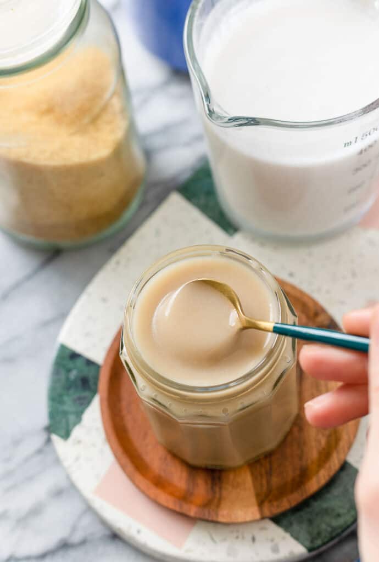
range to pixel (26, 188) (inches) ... 22.0
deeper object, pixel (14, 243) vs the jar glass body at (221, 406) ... pixel (14, 243)
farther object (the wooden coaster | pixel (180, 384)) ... wooden coaster
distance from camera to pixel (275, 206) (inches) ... 21.9
